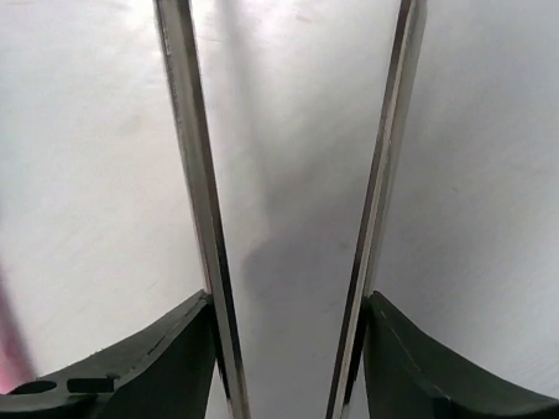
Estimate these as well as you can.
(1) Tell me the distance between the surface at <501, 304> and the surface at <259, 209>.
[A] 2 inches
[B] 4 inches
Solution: [B]
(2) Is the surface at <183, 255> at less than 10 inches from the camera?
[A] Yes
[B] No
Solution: [A]
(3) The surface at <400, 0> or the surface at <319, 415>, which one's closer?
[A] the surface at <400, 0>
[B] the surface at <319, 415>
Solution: [A]
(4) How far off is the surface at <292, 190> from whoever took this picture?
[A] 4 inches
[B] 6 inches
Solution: [B]
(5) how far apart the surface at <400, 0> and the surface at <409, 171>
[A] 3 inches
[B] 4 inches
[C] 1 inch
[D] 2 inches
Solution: [D]
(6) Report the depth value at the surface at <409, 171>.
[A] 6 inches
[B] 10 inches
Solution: [A]
